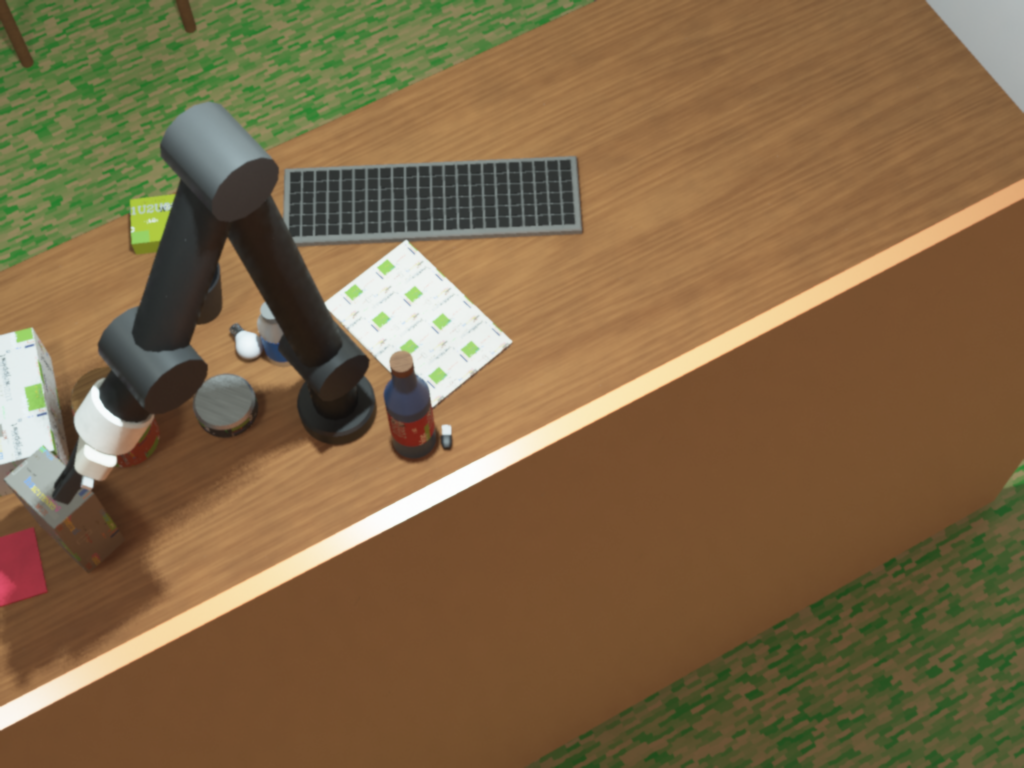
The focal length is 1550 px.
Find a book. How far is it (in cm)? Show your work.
Location: (418, 321)
Edge pixels: (379, 362), (455, 287)
Size in the image = √((455 − 379)² + (362 − 287)²) = 107 px
True size ≈ 15.7 cm
Distance from the camera = focal length × true size / size in the image = 1550 × 15.7 / 107 = 227.4 cm
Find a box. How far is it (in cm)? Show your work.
Location: (61, 521)
Edge pixels: (43, 528), (86, 489)
Size in the image = √((86 − 43)² + (528 − 489)²) = 58 px
True size ≈ 6.9 cm
Distance from the camera = focal length × true size / size in the image = 1550 × 6.9 / 58 = 184.4 cm
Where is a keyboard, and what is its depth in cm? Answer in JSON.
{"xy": [432, 201], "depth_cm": 225.9}
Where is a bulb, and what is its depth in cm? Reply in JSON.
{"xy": [246, 342], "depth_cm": 213.7}
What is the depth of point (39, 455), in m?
1.926
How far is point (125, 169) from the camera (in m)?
3.426
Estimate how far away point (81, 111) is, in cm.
349.8
